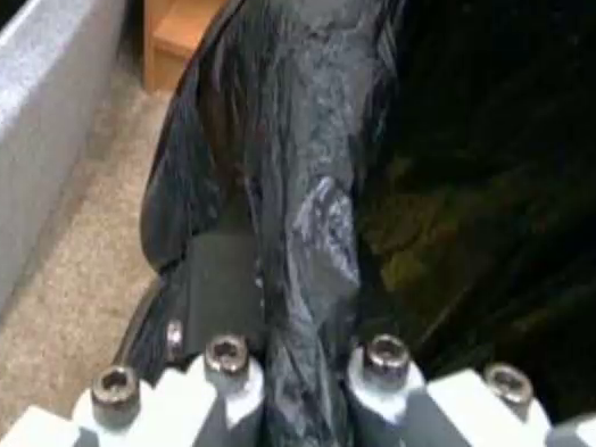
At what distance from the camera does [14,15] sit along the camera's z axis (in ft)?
1.44

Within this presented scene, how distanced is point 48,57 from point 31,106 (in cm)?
4.1

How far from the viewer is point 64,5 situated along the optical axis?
1.606 feet

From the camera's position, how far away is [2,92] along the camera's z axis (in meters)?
0.41

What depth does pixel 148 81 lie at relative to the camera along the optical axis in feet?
2.42

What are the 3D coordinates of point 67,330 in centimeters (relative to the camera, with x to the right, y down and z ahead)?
(-22.0, 7.7, 51.1)

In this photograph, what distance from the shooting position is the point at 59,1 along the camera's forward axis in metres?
0.48

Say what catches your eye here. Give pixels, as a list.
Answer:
- black bag (300, 191)

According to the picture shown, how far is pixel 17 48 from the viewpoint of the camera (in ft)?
1.42

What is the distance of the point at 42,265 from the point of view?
54.5 centimetres

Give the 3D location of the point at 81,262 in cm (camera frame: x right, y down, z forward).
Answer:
(-22.5, 3.1, 55.8)

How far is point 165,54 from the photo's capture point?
0.72 meters
